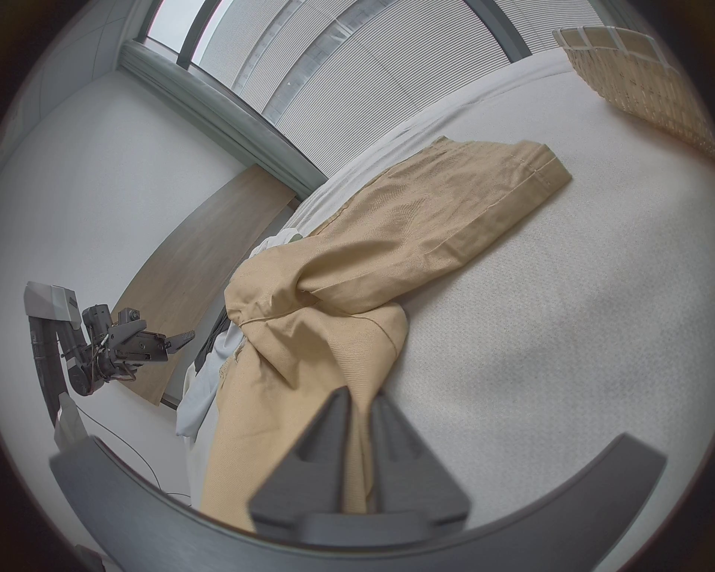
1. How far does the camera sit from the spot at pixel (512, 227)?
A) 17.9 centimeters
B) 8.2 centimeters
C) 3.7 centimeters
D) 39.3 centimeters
B
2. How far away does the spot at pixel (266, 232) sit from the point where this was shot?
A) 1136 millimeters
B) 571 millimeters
A
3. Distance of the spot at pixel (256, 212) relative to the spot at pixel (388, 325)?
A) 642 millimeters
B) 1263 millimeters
B
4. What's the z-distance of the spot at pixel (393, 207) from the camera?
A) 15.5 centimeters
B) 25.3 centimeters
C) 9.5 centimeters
A
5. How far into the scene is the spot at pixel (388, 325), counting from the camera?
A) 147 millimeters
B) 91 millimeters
B
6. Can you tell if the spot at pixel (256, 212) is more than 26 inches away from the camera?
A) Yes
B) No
A
